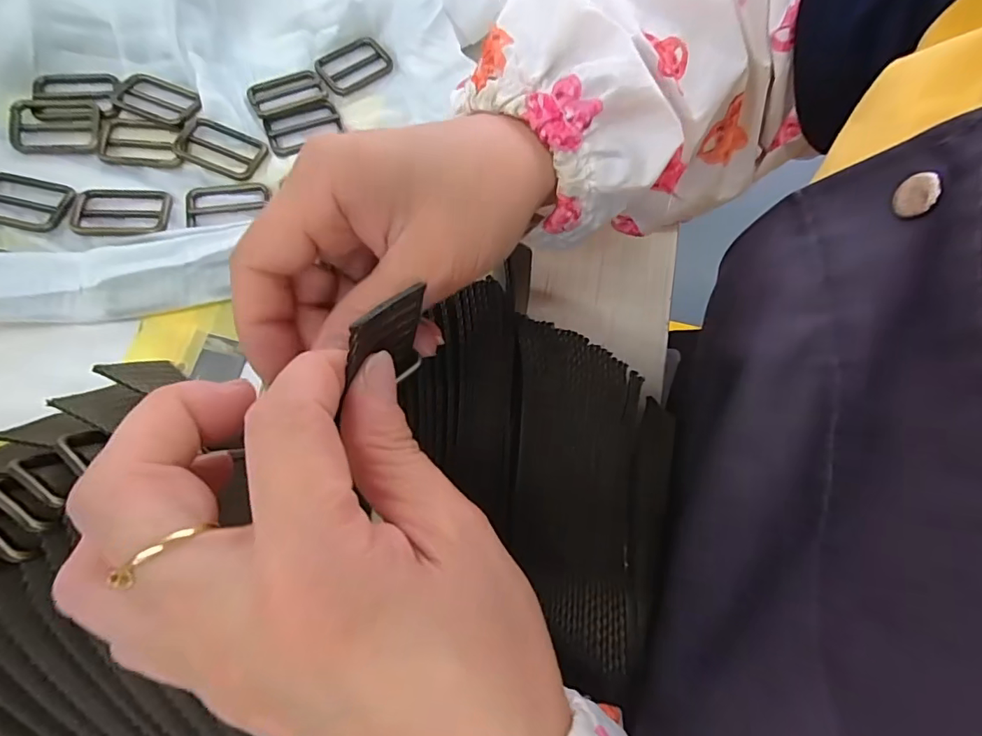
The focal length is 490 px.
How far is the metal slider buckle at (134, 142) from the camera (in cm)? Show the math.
Endpoints: (97, 153), (182, 162)
Real span ≈ 4.7 cm
Span in pixels = sqrt((182 - 97)^2 + (162 - 153)^2) = 85 px
Depth = focal length * real span / span in pixels = 490 * 4.7 / 85 = 27.1 cm
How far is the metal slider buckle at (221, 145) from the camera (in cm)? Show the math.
Endpoints: (180, 133), (261, 165)
Real span ≈ 4.9 cm
Span in pixels = sqrt((261 - 180)^2 + (165 - 133)^2) = 87 px
Depth = focal length * real span / span in pixels = 490 * 4.9 / 87 = 27.6 cm
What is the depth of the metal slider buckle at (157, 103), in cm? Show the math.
Endpoints: (120, 83), (198, 112)
Real span ≈ 4.8 cm
Span in pixels = sqrt((198 - 120)^2 + (112 - 83)^2) = 83 px
Depth = focal length * real span / span in pixels = 490 * 4.8 / 83 = 28.3 cm
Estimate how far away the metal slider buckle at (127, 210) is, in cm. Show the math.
Endpoints: (70, 212), (170, 214)
Real span ≈ 5.2 cm
Span in pixels = sqrt((170 - 70)^2 + (214 - 212)^2) = 100 px
Depth = focal length * real span / span in pixels = 490 * 5.2 / 100 = 25.5 cm
